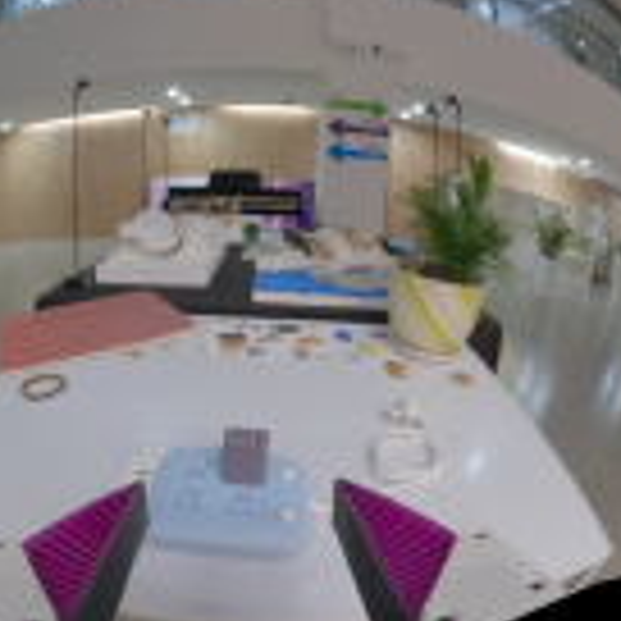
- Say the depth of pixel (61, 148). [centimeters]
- 490.8 centimeters.
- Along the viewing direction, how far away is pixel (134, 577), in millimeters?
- 241 millimeters.
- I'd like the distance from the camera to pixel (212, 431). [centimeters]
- 44.5 centimeters.
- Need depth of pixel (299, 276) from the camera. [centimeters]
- 111.2 centimeters.
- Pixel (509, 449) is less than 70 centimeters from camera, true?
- Yes.
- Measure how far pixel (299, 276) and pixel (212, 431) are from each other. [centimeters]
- 71.3 centimeters.
